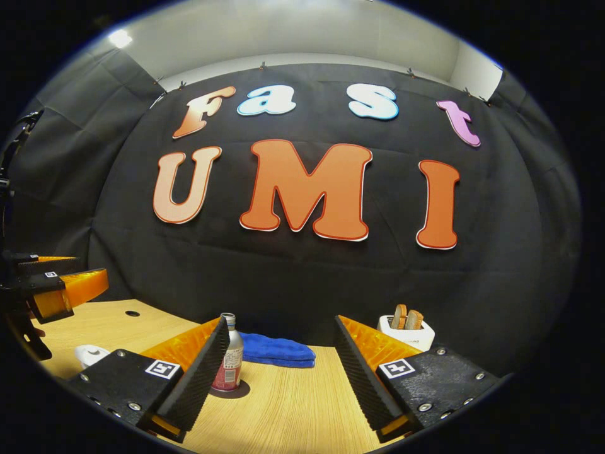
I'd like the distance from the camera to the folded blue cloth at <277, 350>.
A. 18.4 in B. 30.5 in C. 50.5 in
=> A.
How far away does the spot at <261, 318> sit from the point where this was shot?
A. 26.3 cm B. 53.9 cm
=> B.
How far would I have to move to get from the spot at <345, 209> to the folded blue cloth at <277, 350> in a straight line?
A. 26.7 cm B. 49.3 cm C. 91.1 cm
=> B.
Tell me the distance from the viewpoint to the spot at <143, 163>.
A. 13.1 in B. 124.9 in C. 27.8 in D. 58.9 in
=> C.
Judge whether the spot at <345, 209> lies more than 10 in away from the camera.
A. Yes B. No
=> A.
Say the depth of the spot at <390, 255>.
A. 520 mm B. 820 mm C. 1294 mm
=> A.
